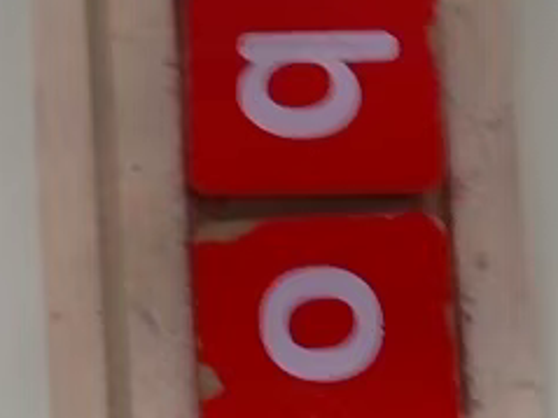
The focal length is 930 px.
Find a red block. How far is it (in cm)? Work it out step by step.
Position in the image: (321, 311)
Edge pixels: (199, 354), (451, 337)
Apparent size = √((451 - 199)² + (354 - 337)²) = 253 px
Physical size ≈ 2.9 cm
Distance from the camera = focal length × physical size / apparent size = 930 × 2.9 / 253 = 10.7 cm
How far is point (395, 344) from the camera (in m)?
0.10
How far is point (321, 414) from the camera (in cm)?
10.5
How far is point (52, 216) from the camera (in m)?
0.11
